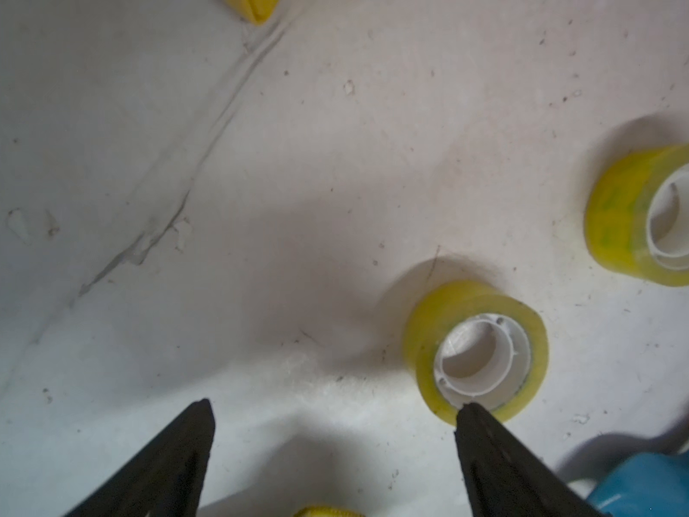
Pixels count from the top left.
### Robot, is the yellow roll at (475, 351) under 3.9 in from your finger tips? Reply YES or NO.
YES

